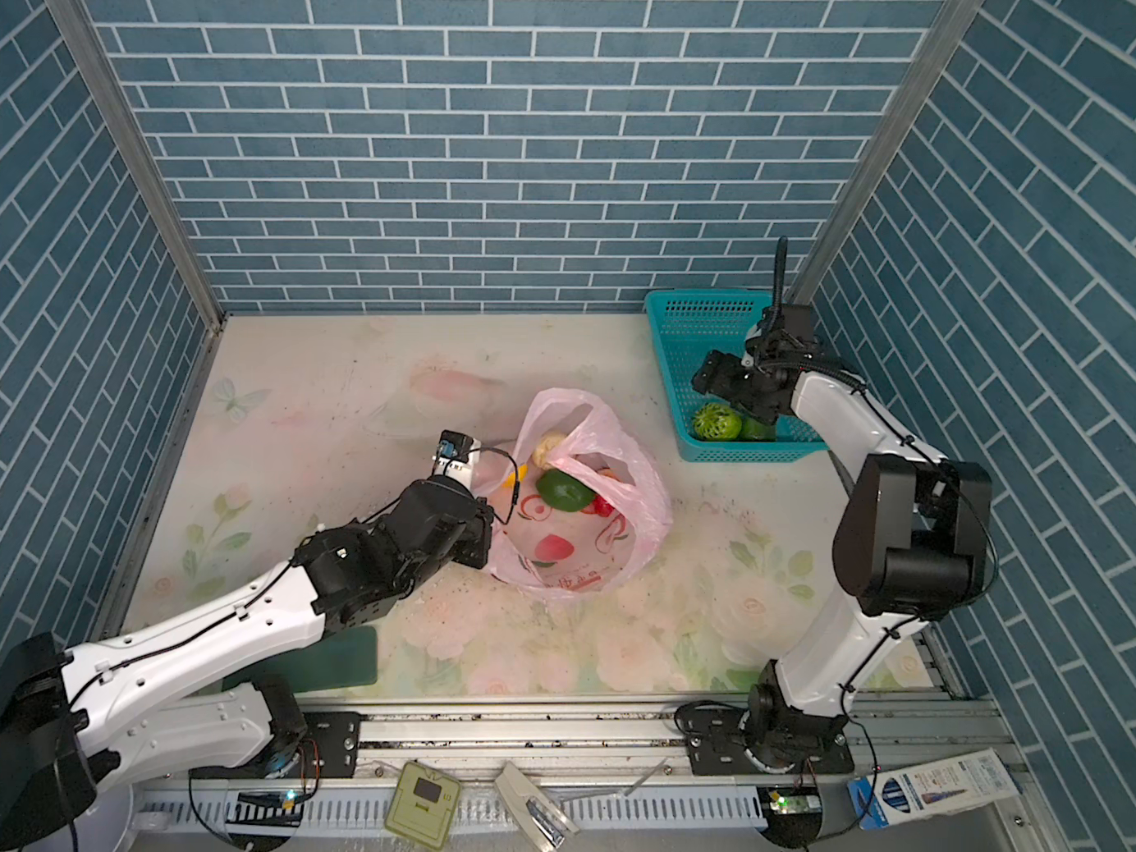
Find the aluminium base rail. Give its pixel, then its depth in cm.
(924, 769), 72.1 cm
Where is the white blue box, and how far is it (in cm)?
(972, 779), 71.8 cm
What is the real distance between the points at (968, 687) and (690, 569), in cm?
39.4
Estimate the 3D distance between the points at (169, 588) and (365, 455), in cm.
34.8
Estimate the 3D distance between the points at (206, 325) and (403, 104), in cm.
64.4
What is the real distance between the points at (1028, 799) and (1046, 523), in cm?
33.8
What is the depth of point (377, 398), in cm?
111.1
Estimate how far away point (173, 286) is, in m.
1.137
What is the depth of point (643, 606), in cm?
86.8
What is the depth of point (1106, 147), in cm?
64.2
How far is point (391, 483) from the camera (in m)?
0.997
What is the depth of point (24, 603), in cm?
74.8
